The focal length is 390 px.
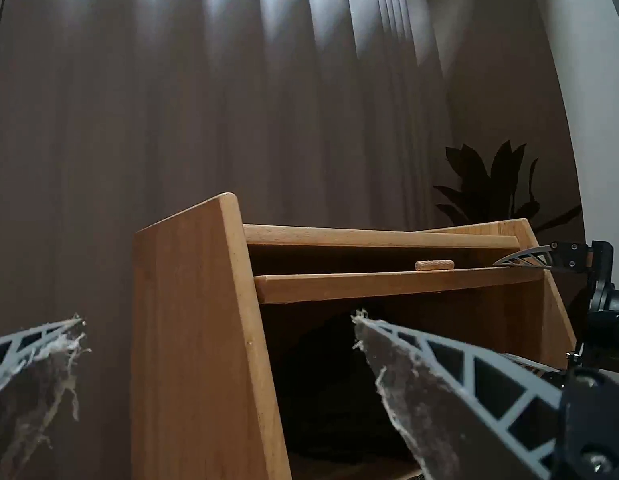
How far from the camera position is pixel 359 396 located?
0.37 metres

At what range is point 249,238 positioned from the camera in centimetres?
27.3

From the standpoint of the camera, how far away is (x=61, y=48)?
92.0 centimetres

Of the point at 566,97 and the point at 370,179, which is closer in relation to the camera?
the point at 566,97

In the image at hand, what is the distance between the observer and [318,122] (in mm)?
1393

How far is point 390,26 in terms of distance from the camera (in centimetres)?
177.1

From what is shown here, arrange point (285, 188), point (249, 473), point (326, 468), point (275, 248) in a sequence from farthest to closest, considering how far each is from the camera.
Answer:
1. point (285, 188)
2. point (326, 468)
3. point (275, 248)
4. point (249, 473)

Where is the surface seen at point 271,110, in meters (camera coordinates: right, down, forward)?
(-0.118, -0.449, 1.324)

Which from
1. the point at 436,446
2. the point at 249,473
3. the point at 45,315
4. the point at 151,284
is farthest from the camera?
the point at 45,315

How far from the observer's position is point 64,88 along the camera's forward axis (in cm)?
91.9

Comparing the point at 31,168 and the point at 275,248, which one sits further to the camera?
the point at 31,168

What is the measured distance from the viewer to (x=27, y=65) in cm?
85.6

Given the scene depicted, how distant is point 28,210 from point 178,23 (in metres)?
0.77

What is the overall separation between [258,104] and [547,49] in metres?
1.31

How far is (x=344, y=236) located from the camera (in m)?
0.32

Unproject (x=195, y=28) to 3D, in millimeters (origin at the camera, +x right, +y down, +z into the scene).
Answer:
(-360, -706, 1194)

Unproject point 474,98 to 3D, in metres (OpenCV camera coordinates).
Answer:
(0.789, -0.656, 1.871)

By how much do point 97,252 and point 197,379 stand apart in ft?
2.58

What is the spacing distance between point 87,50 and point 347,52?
1027 mm

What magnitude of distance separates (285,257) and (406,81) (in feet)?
5.53

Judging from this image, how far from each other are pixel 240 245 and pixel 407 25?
78.14 inches

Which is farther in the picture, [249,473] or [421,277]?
[421,277]

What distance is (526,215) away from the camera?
1.55m
